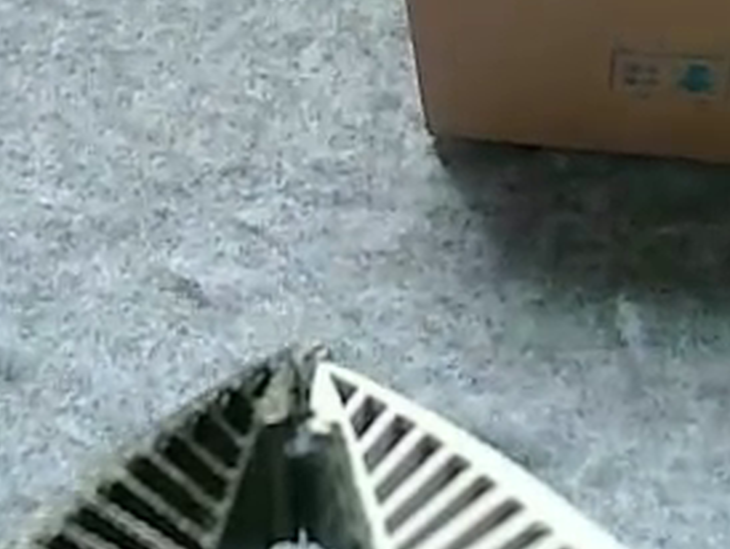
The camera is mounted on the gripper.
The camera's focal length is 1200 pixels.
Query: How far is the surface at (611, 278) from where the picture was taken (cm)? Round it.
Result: around 21 cm
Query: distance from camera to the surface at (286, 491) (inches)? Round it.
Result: around 5 in
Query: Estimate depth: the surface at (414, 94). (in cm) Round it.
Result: around 23 cm
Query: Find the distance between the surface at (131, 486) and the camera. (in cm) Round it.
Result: around 11 cm
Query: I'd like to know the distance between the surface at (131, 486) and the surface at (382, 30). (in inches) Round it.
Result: around 6 in
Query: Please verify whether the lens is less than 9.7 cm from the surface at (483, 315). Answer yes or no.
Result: no
